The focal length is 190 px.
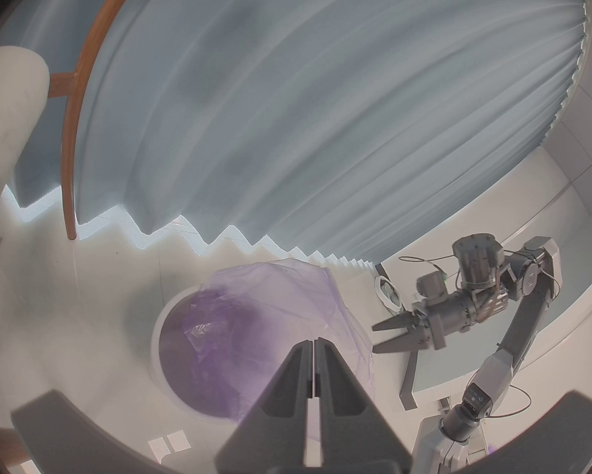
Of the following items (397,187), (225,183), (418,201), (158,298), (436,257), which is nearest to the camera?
(158,298)

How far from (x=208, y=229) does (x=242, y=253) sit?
0.207m

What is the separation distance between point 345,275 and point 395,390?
967 millimetres

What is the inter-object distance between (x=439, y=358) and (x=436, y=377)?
12.25 inches

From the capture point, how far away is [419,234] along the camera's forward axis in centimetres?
184.2

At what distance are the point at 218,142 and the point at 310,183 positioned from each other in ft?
1.180

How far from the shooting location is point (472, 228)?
1632 mm

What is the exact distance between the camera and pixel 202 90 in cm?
27.9

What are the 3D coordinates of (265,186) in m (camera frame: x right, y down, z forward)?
(-0.089, -0.148, 0.545)

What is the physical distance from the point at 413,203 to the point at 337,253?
603 mm

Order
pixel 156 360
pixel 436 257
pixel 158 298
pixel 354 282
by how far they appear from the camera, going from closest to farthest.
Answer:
pixel 156 360 → pixel 158 298 → pixel 354 282 → pixel 436 257

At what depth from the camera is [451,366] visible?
0.923 meters

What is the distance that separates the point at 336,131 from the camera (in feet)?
1.760

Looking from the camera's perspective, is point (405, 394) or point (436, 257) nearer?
point (405, 394)

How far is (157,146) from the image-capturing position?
0.342 metres

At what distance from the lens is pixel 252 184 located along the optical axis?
548 millimetres

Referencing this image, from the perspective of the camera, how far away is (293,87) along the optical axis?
0.363 metres

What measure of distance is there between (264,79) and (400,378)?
1.892 m

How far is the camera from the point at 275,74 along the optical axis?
1.031 ft

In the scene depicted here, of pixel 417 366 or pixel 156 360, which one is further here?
pixel 417 366

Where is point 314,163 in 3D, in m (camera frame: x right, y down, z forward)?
(0.060, -0.254, 0.624)

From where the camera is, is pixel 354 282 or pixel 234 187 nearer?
pixel 234 187

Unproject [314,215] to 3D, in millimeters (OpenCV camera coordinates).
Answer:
(82, -98, 847)
